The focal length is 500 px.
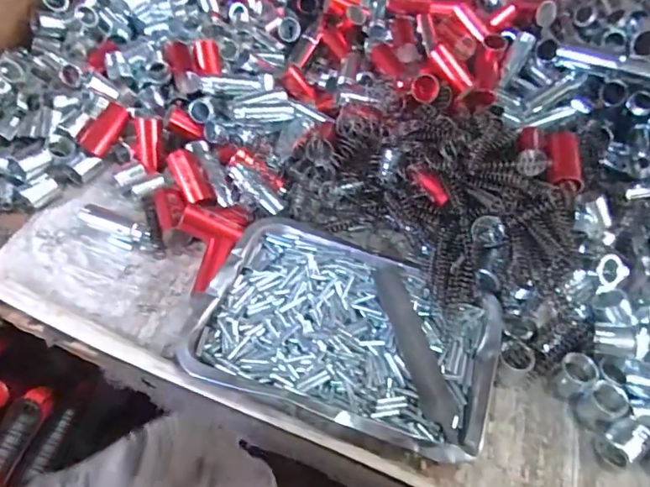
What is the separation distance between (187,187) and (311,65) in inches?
12.14

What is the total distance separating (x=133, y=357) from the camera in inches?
17.18

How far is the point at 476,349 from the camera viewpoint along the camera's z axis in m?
0.44

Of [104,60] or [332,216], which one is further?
[104,60]

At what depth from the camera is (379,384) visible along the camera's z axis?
41.9 centimetres

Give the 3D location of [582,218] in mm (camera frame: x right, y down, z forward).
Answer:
(255, -25, 495)

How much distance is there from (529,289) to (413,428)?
0.17 m

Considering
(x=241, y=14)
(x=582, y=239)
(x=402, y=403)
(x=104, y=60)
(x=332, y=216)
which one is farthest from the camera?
(x=241, y=14)

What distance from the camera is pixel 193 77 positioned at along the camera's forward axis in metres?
0.61

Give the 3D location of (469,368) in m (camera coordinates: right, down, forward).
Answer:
(0.124, 0.106, 0.427)

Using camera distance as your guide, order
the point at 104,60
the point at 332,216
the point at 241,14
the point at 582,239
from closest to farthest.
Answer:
the point at 582,239 < the point at 332,216 < the point at 104,60 < the point at 241,14

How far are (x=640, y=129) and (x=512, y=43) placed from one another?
18.7cm

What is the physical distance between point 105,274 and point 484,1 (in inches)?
24.24

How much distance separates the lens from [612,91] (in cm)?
59.7

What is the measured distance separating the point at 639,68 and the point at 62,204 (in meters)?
0.65

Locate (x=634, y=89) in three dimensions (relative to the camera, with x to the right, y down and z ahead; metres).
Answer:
(0.355, -0.177, 0.573)

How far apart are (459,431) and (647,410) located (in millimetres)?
162

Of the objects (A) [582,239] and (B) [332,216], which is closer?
(A) [582,239]

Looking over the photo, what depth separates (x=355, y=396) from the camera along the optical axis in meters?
0.41

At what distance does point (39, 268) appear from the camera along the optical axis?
1.625 feet

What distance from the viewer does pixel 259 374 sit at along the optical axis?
0.41 m

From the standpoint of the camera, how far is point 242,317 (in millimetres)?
448

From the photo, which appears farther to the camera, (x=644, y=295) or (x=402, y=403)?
(x=644, y=295)
